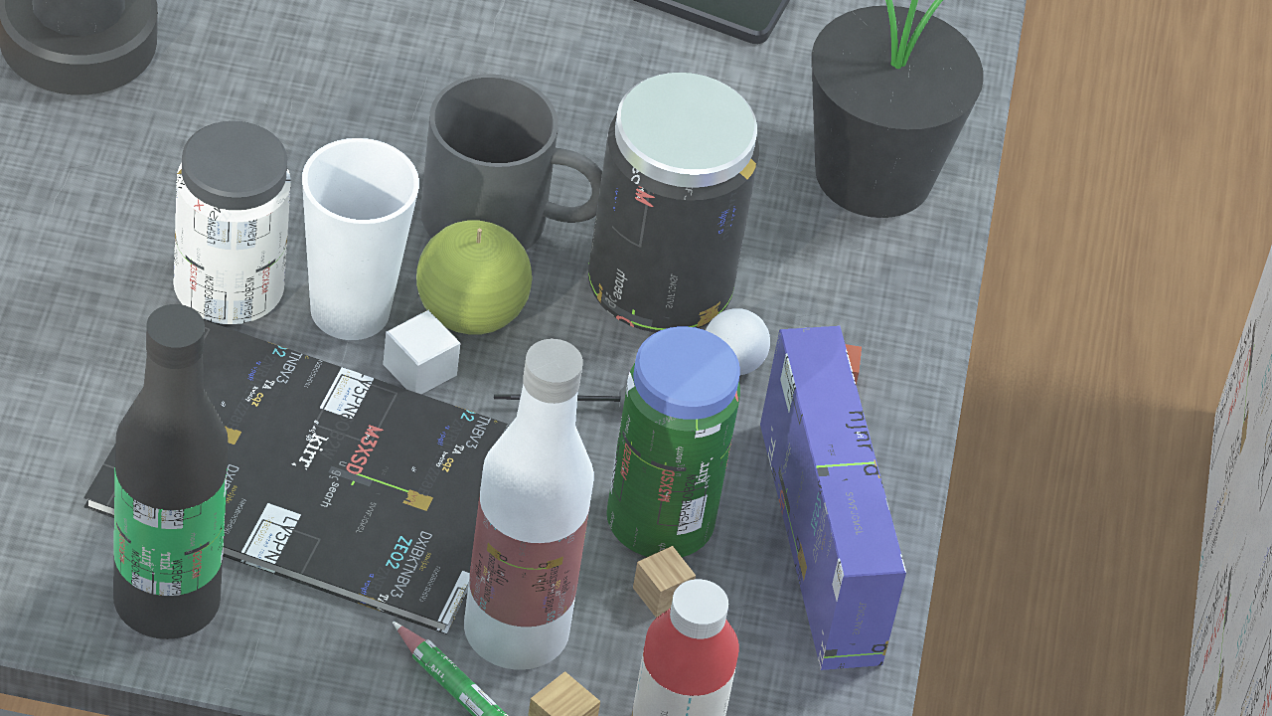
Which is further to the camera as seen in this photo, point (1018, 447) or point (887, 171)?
point (1018, 447)

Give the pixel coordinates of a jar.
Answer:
[232,222]

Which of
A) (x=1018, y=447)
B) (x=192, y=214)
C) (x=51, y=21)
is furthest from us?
(x=1018, y=447)

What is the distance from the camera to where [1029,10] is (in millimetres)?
3649

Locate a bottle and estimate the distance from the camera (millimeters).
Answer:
[532, 519], 2150 millimeters

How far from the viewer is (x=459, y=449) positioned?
2339mm

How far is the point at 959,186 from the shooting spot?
2.535m

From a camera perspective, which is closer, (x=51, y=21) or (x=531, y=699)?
(x=531, y=699)

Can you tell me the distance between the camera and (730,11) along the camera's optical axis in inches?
102.32

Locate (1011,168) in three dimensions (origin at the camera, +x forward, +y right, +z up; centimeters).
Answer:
(351.5, 32.8, 16.5)

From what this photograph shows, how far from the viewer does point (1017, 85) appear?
11.760ft

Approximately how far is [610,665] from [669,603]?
5.3 centimetres

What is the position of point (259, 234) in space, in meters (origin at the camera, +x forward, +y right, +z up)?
(2.335, -0.218, 0.072)

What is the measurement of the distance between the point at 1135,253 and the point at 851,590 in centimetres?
130.2

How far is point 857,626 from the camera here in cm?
224.6

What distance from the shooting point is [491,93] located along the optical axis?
8.029 ft

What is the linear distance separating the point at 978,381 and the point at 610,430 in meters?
1.021

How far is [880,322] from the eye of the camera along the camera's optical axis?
2.452 metres

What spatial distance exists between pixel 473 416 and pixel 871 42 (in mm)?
351
